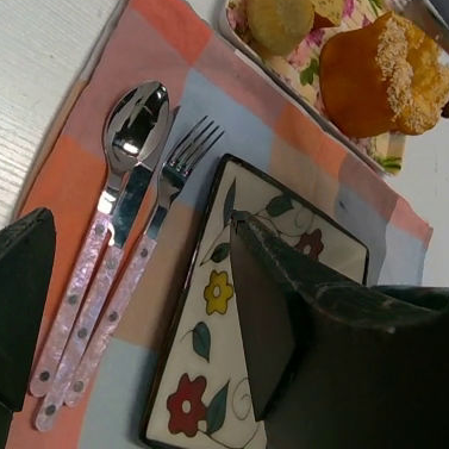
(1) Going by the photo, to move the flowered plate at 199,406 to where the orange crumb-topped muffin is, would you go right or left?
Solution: Right.
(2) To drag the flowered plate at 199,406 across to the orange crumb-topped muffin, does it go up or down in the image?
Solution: Up.
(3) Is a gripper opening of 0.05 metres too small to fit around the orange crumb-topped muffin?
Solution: Yes.
